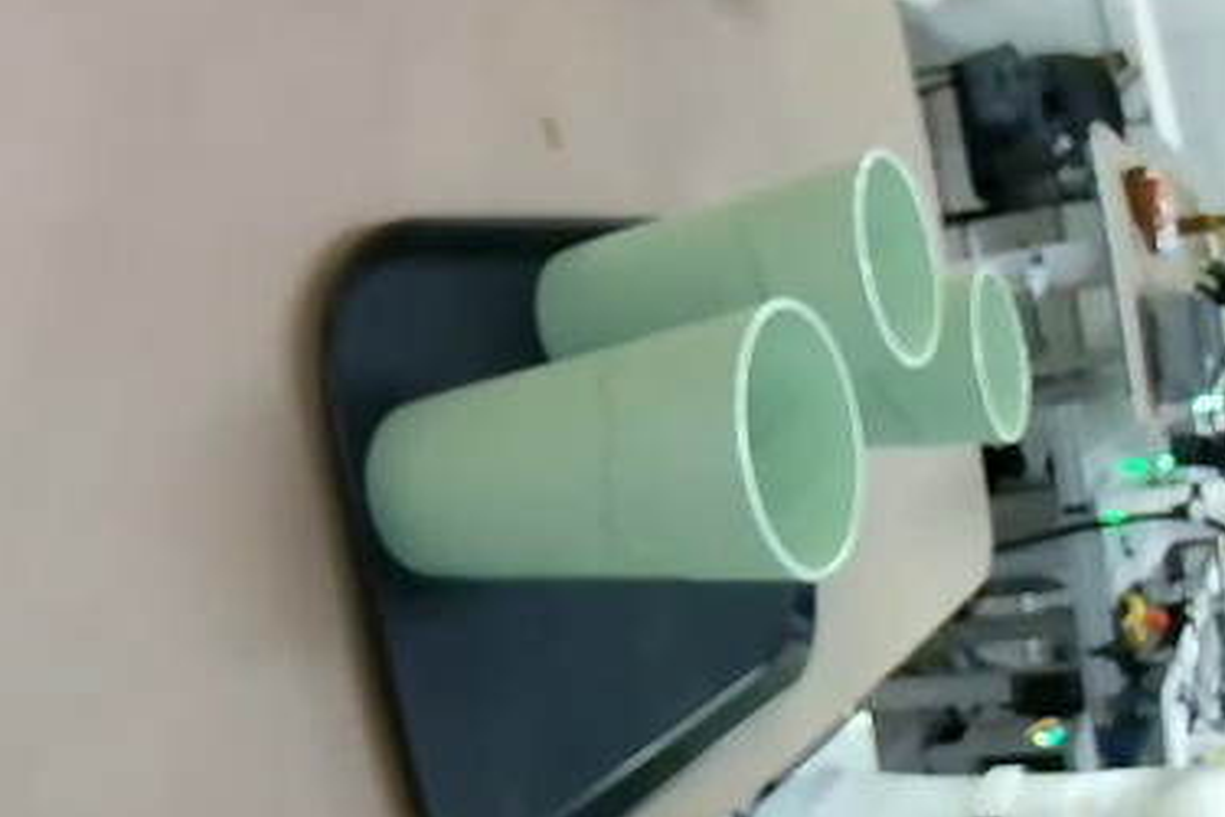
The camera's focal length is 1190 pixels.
From the image, estimate how long the cups really is.
(A) 6.7 inches
(B) 12.0 inches
(A)
Give your best guess for how wide the cups is.
(A) 2.9 inches
(B) 1.6 inches
(C) 0.9 inches
(D) 0.5 inches
(A)
What's the range from the camera to the cups?
(A) 21.5 inches
(B) 34.1 inches
(C) 13.6 inches
(D) 8.5 inches
(C)
